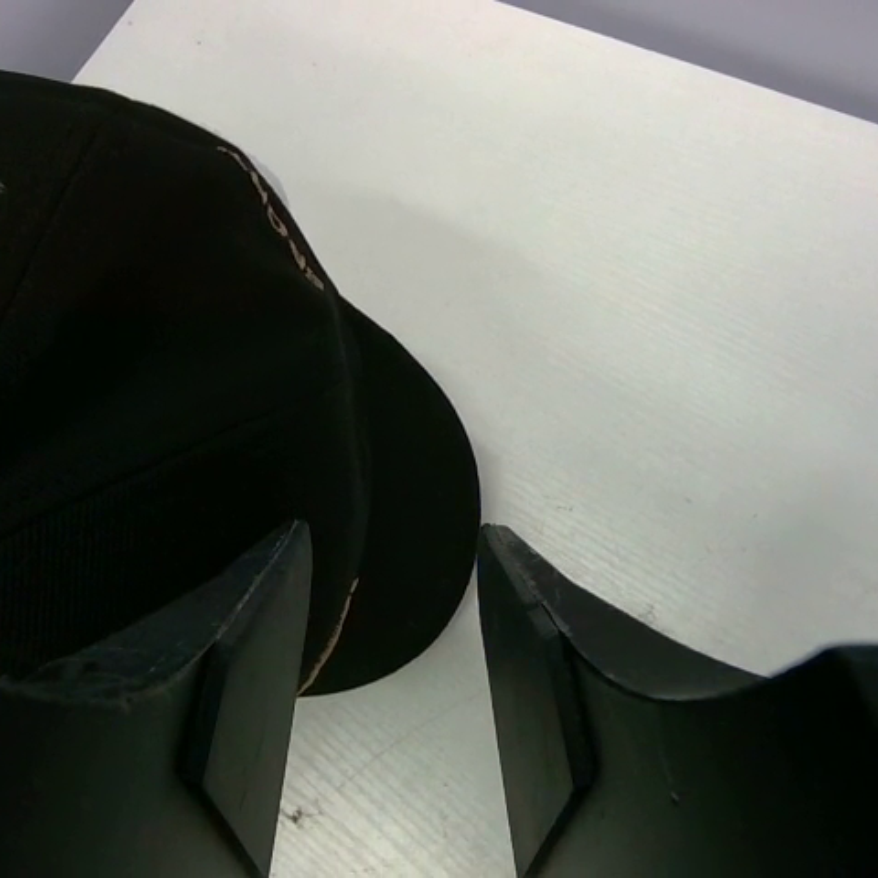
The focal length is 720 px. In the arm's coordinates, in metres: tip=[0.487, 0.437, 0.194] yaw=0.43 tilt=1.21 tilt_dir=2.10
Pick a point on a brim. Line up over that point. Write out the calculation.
Brim: at (406, 529)
Spot straight below the gripper: (495, 606)
Error right in the image ≈ -0.028 m
Error up in the image ≈ 0.027 m
Image right, in the arm's axes = (cos(yaw), sin(yaw)) = (cos(0.43), sin(0.43)) = (0.909, 0.417)
Image up, in the arm's axes = (-sin(yaw), cos(yaw)) = (-0.417, 0.909)
Move = error right × image right + error up × image up = -0.028 × (0.909, 0.417) + 0.027 × (-0.417, 0.909) = (-0.037, 0.013) m
Goal = tip + move = (0.487, 0.437) + (-0.037, 0.013) = (0.450, 0.450) m
Length of the move = √((-0.037)² + 0.013²) = 0.039 m
Lined up before the move (within 0.02 m)? 0.039 ≥ 0.02, so no
